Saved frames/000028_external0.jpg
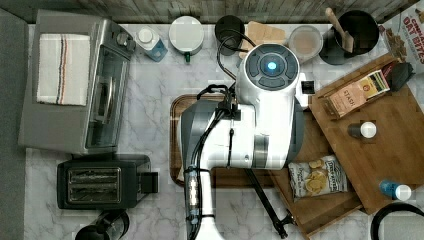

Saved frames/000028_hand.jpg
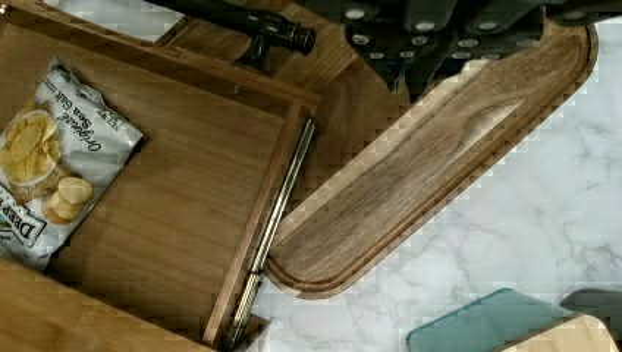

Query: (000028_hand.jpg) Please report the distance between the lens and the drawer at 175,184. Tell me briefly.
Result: About 43.8 centimetres.
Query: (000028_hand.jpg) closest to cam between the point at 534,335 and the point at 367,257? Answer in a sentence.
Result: It looks like the point at 534,335 is nearer.
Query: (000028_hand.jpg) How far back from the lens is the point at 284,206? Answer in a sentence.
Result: Its depth is about 38.9 centimetres.
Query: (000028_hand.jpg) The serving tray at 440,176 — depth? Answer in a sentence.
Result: I'd estimate 43.0 centimetres.
